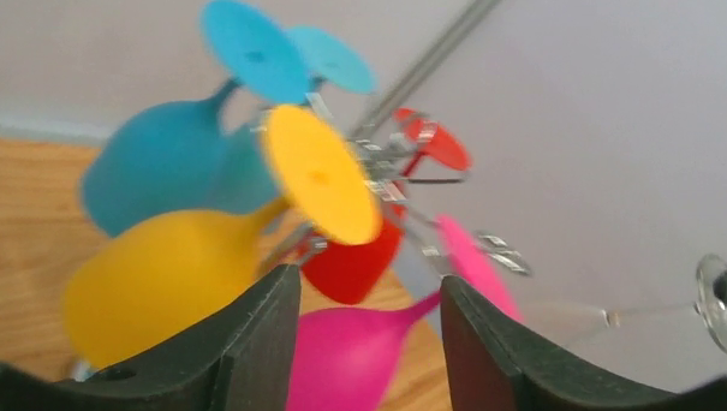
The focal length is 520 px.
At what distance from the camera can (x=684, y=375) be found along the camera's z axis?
76.8cm

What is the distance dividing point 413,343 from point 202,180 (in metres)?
0.59

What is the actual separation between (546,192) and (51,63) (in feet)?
2.41

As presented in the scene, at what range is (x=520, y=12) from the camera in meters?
0.90

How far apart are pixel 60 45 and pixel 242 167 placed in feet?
1.14

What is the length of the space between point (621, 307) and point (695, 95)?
1.112 feet

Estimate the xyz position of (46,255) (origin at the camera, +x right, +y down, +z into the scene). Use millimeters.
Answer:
(-308, 49, 502)

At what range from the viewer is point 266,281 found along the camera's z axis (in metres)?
0.13

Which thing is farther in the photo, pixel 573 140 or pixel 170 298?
pixel 573 140

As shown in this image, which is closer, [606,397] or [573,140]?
[606,397]

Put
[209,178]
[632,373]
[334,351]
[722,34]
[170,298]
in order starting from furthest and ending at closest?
[632,373] → [722,34] → [209,178] → [334,351] → [170,298]

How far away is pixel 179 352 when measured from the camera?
0.08m

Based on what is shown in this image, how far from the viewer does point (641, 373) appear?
799mm

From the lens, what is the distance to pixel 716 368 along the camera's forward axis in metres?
0.74

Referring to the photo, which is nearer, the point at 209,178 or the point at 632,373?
the point at 209,178

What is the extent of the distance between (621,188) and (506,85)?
0.26 metres

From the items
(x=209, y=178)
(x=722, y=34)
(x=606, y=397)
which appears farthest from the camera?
(x=722, y=34)

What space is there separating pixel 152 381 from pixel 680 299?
87.5 cm

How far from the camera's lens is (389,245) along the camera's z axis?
17.93 inches

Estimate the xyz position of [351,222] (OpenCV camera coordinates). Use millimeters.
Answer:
(-5, 8, 238)

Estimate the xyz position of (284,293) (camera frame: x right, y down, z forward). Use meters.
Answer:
(-0.019, 0.021, 0.124)

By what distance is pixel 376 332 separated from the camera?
0.30 m

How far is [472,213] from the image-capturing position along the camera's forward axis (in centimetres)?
95.0
